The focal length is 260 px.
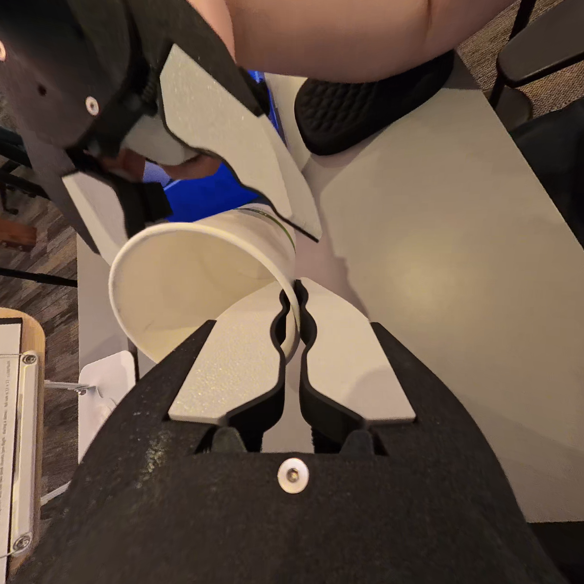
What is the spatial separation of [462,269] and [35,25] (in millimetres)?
317

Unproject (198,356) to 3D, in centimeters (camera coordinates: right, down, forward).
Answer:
(-2.9, 2.0, 8.0)

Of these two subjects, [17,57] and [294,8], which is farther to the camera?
[294,8]

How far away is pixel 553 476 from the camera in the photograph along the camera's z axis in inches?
7.79

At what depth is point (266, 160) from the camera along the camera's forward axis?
10.8 cm

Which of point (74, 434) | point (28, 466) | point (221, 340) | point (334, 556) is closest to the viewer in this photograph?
point (334, 556)

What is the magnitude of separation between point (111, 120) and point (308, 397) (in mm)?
144

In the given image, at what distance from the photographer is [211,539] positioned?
0.04 m

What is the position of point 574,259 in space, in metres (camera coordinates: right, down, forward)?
(0.242, -0.028, 0.215)

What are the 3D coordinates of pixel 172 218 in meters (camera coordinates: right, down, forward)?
(-0.173, -0.106, 0.376)

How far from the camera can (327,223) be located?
326mm

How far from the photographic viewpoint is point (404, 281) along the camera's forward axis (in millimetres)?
273

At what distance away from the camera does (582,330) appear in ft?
0.67

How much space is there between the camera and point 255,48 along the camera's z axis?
21.4 cm

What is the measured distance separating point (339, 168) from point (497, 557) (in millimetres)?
356

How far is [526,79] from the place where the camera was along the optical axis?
34.7 cm

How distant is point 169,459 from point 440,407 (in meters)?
0.07

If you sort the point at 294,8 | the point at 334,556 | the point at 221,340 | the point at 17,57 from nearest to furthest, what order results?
the point at 334,556 < the point at 221,340 < the point at 17,57 < the point at 294,8

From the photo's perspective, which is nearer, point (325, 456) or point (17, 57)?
point (325, 456)

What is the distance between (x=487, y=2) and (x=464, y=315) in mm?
276

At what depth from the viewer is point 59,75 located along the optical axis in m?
0.11

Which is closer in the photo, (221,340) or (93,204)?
(221,340)

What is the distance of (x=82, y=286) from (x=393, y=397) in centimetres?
68.9
